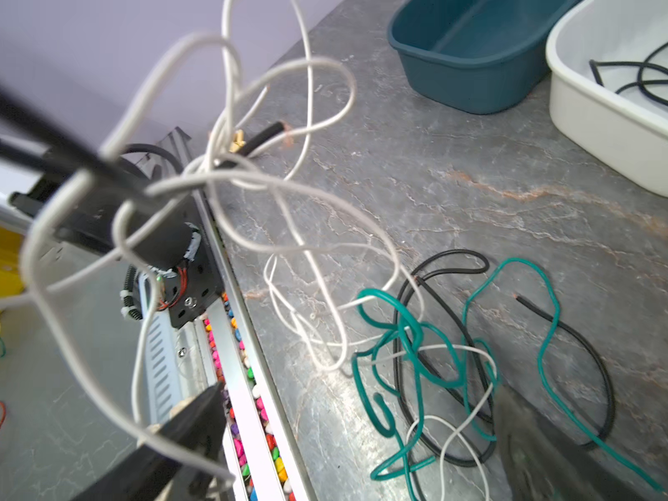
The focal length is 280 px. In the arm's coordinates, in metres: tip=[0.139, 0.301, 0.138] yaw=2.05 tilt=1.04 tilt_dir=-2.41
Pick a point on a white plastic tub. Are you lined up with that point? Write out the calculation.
White plastic tub: pixel (605, 37)
Spot straight below the gripper: (426, 406)
Gap right in the picture ≈ 0.185 m
Gap up in the picture ≈ 0.248 m
Picture right, in the arm's axes = (cos(yaw), sin(yaw)) = (cos(2.05), sin(2.05)) = (-0.461, 0.887)
Picture up, in the arm's axes = (-sin(yaw), cos(yaw)) = (-0.887, -0.461)
Move = gap right * picture right + gap up * picture up = 0.185 * (-0.461, 0.887) + 0.248 * (-0.887, -0.461) = (-0.305, 0.050) m
Goal = tip + move = (0.139, 0.301) + (-0.305, 0.050) = (-0.166, 0.351) m
Distance to move = sqrt((-0.305)^2 + 0.050^2) = 0.309 m
Lined up (within 0.02 m)? 0.309 >= 0.02, so no
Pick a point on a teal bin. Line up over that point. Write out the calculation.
Teal bin: pixel (469, 46)
Spot straight below the gripper: (426, 406)
Gap right in the picture ≈ 0.095 m
Gap up in the picture ≈ 0.351 m
Picture right, in the arm's axes = (cos(yaw), sin(yaw)) = (cos(2.05), sin(2.05)) = (-0.461, 0.887)
Picture up, in the arm's axes = (-sin(yaw), cos(yaw)) = (-0.887, -0.461)
Move = gap right * picture right + gap up * picture up = 0.095 * (-0.461, 0.887) + 0.351 * (-0.887, -0.461) = (-0.355, -0.078) m
Goal = tip + move = (0.139, 0.301) + (-0.355, -0.078) = (-0.216, 0.223) m
Distance to move = sqrt((-0.355)^2 + (-0.078)^2) = 0.363 m
Lined up before moving (within 0.02 m)? 0.363 >= 0.02, so no
